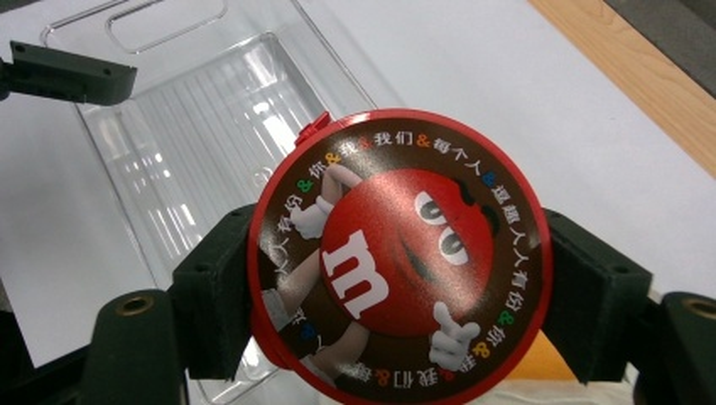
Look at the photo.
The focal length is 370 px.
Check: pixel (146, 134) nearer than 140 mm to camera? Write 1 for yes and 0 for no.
0
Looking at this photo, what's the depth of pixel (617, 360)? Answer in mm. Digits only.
64
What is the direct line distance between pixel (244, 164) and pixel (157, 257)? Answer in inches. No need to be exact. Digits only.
4
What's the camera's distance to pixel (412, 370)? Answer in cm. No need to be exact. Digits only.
7
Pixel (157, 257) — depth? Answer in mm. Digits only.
262
